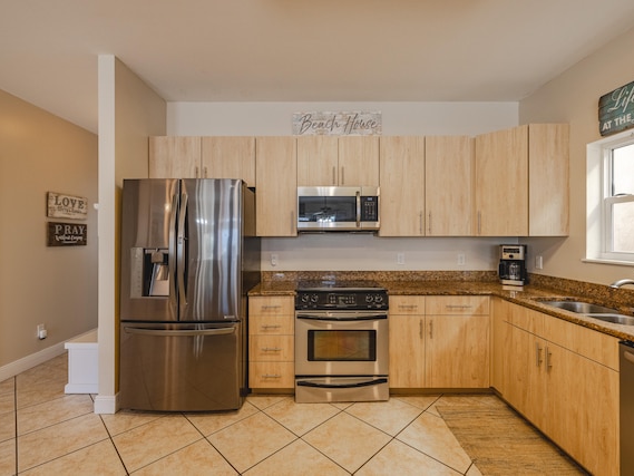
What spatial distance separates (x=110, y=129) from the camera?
232cm

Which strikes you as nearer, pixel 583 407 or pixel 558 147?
pixel 583 407

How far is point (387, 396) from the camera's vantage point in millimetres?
2470

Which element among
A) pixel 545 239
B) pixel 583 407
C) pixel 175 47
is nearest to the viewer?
pixel 583 407

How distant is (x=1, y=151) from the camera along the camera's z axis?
2.85 metres

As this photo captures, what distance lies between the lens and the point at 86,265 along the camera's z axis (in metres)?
3.85

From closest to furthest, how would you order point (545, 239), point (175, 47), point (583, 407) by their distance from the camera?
point (583, 407) < point (175, 47) < point (545, 239)

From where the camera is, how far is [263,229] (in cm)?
284

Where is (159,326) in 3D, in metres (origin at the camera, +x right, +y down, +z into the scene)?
(-1.18, 0.66, 2.28)

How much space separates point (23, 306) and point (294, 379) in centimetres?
285

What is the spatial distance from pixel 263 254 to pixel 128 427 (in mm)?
1722

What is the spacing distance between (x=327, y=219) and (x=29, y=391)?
298 cm

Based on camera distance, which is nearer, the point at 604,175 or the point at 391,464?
the point at 391,464

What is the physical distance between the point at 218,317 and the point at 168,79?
2127mm

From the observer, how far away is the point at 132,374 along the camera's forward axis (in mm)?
2303

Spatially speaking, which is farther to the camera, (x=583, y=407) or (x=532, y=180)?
(x=532, y=180)

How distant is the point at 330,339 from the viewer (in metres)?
2.50

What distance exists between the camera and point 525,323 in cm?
213

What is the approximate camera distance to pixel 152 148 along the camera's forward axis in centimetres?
282

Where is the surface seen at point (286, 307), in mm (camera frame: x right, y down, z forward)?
(-250, 580, 2540)

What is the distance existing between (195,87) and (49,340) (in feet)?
10.3

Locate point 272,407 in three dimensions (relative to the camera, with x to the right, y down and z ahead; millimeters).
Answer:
(-351, 1344, 2404)

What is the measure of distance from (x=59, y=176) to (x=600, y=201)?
5.27m
